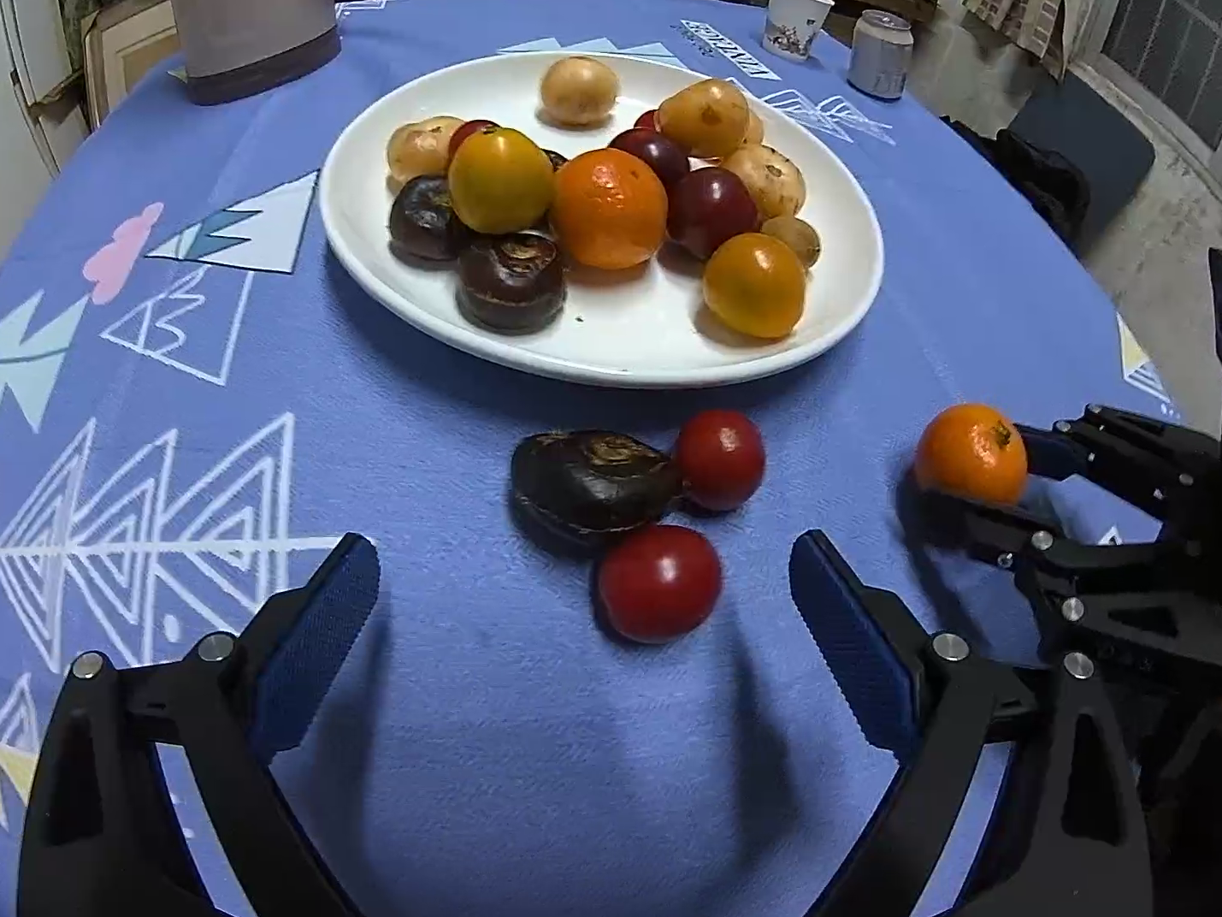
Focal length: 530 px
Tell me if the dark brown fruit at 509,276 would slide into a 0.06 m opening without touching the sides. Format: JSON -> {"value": true}
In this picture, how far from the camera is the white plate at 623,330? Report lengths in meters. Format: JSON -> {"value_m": 0.192}
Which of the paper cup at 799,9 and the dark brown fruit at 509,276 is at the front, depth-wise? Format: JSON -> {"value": "dark brown fruit"}
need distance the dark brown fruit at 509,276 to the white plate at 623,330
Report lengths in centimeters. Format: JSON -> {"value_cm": 4.7}
